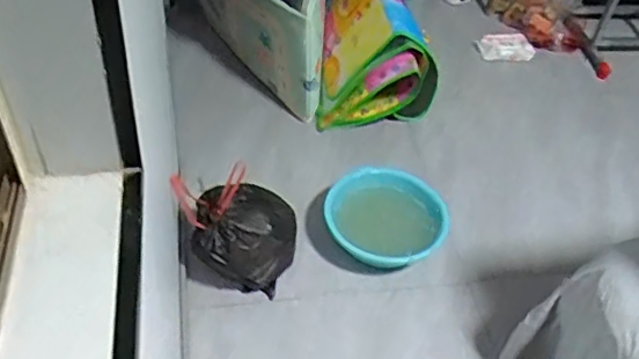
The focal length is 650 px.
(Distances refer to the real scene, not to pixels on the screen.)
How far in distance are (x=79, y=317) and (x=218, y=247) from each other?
3.714 feet

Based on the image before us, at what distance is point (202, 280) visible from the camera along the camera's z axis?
1.767 meters

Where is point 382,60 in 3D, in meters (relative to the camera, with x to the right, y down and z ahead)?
(0.221, -0.416, 2.288)

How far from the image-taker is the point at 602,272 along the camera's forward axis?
4.450ft

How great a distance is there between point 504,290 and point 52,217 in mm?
1495

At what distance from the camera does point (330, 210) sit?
195.9 cm

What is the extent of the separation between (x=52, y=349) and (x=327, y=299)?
4.223ft

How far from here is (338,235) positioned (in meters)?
1.926

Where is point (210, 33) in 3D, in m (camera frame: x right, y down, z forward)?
(-0.466, -0.623, 2.776)

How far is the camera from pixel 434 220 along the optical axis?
78.95 inches

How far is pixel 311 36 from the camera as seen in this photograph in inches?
85.27

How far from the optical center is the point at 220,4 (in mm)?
2606

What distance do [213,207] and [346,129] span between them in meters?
0.911

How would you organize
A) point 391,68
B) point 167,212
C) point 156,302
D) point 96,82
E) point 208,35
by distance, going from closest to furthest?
1. point 96,82
2. point 156,302
3. point 167,212
4. point 391,68
5. point 208,35

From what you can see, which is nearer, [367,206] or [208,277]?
[208,277]

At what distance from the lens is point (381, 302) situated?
182.7cm

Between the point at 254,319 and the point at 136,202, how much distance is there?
113.0 cm

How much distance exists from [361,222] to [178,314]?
599 millimetres

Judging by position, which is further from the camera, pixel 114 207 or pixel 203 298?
pixel 203 298

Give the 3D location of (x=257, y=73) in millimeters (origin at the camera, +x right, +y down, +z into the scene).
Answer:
(-253, -433, 2667)

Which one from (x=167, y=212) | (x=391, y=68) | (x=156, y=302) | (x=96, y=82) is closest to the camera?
(x=96, y=82)

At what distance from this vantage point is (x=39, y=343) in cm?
54.5

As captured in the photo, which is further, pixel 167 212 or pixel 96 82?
pixel 167 212
